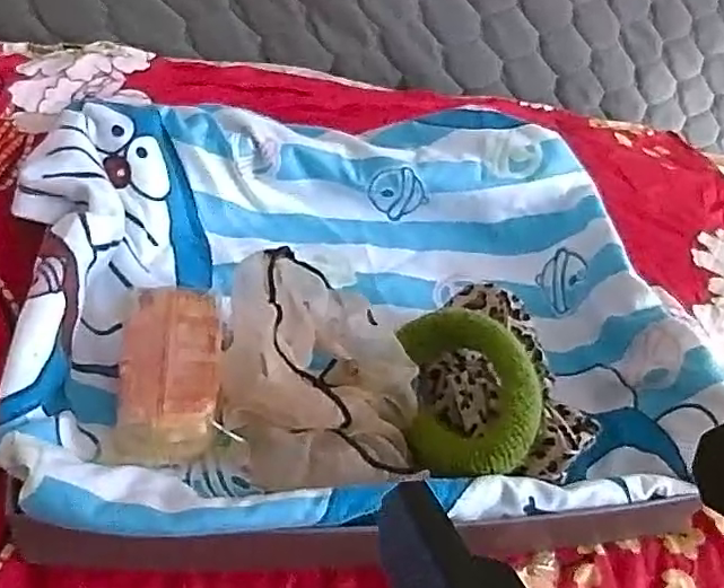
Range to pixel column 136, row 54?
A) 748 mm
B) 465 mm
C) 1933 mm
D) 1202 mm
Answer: B
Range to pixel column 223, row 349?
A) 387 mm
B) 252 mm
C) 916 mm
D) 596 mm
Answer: B
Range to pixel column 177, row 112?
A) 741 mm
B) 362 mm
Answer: B
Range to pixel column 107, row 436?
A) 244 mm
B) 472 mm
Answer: A
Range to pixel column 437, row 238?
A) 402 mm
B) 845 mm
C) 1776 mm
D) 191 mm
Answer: A
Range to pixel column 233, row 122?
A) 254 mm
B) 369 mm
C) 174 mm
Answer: B
